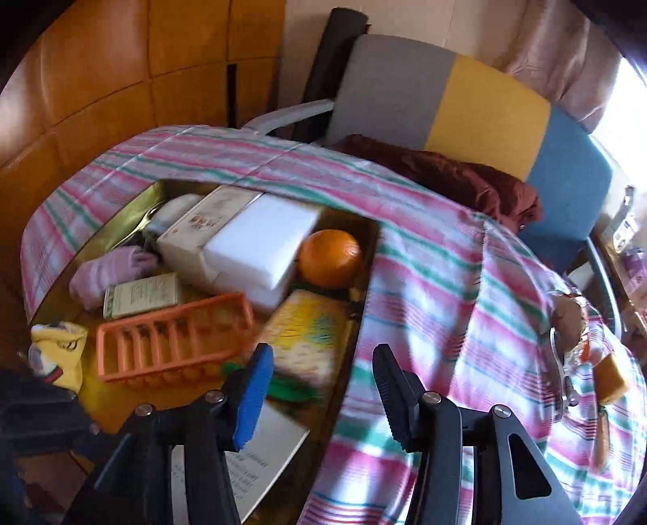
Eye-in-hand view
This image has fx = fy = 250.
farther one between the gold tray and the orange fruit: the orange fruit
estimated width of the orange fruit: 0.048m
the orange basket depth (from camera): 0.167m
